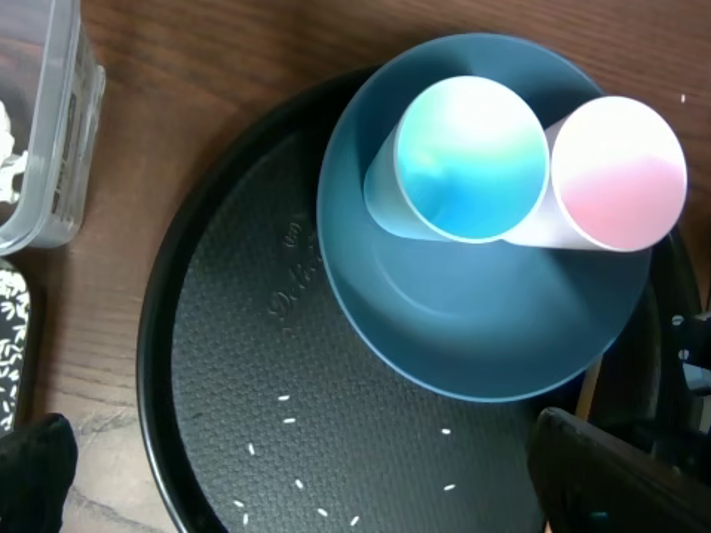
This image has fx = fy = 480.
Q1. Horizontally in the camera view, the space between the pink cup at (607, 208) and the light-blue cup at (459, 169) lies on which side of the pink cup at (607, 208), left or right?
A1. left

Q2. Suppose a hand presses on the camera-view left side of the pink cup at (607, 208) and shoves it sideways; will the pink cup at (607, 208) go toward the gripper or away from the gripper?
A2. away from the gripper

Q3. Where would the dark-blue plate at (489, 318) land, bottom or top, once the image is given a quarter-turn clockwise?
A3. bottom

